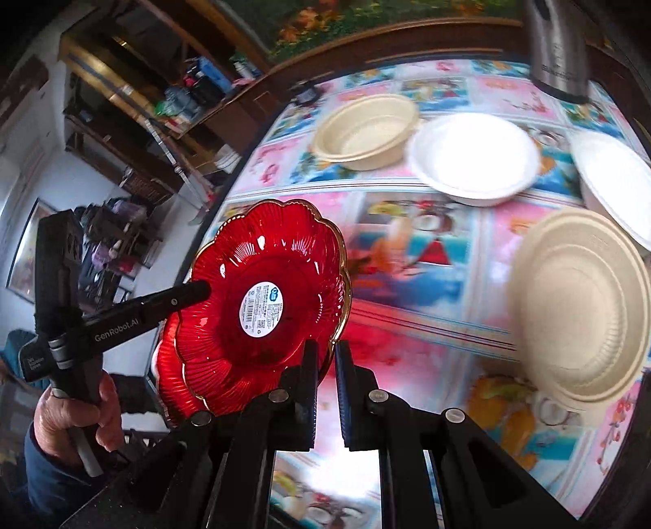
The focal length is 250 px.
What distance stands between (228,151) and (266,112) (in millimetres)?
625

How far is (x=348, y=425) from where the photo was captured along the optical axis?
7.0cm

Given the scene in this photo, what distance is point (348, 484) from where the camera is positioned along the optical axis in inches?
6.41

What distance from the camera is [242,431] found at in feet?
0.201

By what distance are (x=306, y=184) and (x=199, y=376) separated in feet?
0.943

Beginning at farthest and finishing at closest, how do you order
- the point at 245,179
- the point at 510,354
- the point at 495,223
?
the point at 245,179, the point at 495,223, the point at 510,354

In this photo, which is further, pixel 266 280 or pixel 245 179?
pixel 245 179

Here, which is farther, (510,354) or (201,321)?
(201,321)

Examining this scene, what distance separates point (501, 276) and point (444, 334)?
0.236ft

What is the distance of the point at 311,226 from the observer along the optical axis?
17.9 centimetres

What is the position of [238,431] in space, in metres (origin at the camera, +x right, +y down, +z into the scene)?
(-0.024, 0.044, 0.061)

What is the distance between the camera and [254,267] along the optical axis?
21.2cm

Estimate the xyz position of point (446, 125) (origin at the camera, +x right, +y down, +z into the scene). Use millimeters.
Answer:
(136, -170, 209)

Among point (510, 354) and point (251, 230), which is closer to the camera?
point (510, 354)

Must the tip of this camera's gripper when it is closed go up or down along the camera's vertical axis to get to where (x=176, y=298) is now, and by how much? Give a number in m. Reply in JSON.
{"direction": "up", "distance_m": 0.022}

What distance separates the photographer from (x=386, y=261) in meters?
0.236

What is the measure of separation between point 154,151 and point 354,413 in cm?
435.9

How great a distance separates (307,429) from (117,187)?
526.2 cm

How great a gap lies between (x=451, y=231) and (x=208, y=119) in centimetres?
177.3

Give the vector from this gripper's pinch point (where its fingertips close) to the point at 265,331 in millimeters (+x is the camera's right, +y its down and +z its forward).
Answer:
(-44, 2, 58)

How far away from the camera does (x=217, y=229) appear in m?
0.431

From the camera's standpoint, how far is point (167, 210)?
3108 mm

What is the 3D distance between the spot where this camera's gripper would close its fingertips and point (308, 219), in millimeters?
97

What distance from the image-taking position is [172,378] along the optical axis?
0.551 feet

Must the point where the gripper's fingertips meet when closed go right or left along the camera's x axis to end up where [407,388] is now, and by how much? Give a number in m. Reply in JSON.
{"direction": "right", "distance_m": 0.069}

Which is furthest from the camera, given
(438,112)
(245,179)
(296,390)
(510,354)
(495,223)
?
(245,179)

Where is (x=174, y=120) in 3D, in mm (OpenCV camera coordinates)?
(-1178, -1283, 1434)
